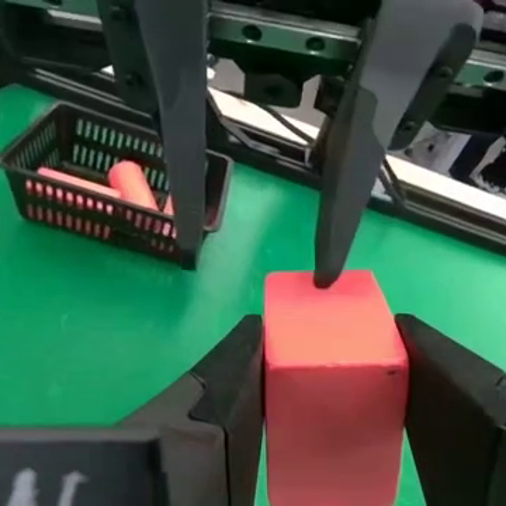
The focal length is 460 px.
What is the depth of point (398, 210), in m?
0.534
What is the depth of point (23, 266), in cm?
30.3
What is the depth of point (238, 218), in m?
0.431
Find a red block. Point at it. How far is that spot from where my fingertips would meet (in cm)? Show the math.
Where the fingertips would meet: at (328, 333), depth ≈ 10.9 cm
Red block: at (335, 352), depth ≈ 8.7 cm
Forward = object depth − fingertip depth = 8.7 − 10.9 = -2.2 cm
Right of the fingertips ≈ -0.1 cm
Down from the fingertips ≈ 0.0 cm
Total distance = √(forward² + right² + down²) = √((-2.2)² + (-0.1)² + 0.0²) = 2.2 cm
